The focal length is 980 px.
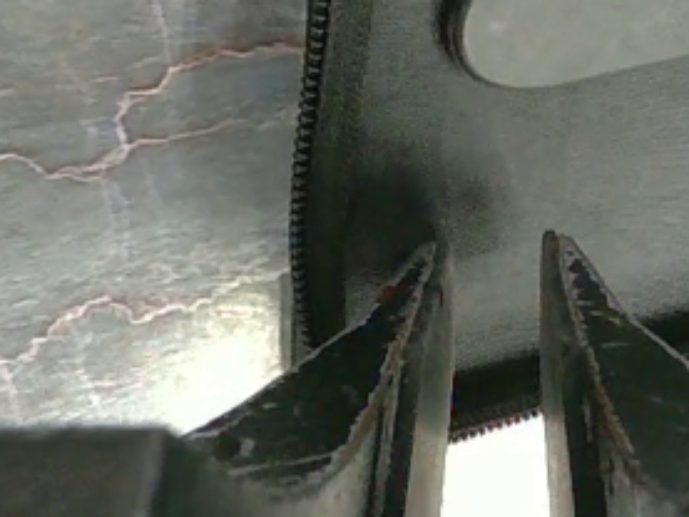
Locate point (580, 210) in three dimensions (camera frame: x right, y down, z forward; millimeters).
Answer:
(39, -8, 158)

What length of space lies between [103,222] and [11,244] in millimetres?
11

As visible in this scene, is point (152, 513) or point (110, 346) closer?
point (152, 513)

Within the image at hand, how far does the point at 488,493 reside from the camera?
0.195m

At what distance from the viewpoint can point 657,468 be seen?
6.6 centimetres

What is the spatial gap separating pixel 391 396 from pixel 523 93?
0.195 feet

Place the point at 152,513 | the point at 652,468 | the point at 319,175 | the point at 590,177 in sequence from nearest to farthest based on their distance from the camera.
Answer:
the point at 152,513, the point at 652,468, the point at 319,175, the point at 590,177

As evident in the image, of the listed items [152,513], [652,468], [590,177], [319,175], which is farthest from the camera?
[590,177]

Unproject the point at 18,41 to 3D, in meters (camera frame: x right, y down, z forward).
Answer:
(-0.038, -0.026, 0.120)

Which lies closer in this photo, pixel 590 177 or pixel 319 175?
pixel 319 175

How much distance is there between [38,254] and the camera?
13.5 centimetres

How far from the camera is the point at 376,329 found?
0.356ft

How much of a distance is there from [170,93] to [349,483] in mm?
68

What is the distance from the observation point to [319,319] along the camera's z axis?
0.142 m

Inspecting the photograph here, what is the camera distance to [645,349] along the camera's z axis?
98 millimetres

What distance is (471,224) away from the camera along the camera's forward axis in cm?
15.1

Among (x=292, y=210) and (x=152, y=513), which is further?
(x=292, y=210)

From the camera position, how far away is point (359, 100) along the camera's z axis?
5.13 inches

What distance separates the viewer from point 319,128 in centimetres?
12.8

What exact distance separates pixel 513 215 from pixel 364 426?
75 mm

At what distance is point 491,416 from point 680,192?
1.99 inches

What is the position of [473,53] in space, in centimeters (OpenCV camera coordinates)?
(1.8, -2.8, 13.2)
